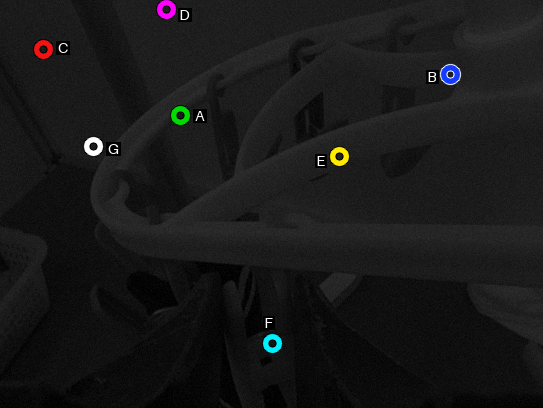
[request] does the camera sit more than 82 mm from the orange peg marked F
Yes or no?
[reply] yes
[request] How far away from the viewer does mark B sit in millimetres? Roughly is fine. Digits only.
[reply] 159
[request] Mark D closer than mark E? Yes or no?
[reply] no
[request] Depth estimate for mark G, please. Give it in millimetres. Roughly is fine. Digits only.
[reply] 957
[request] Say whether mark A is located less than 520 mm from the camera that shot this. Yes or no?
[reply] yes
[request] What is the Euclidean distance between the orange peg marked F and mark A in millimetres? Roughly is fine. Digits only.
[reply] 120
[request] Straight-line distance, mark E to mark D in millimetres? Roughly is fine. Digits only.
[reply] 584
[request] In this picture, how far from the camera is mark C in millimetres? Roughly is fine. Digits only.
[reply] 830
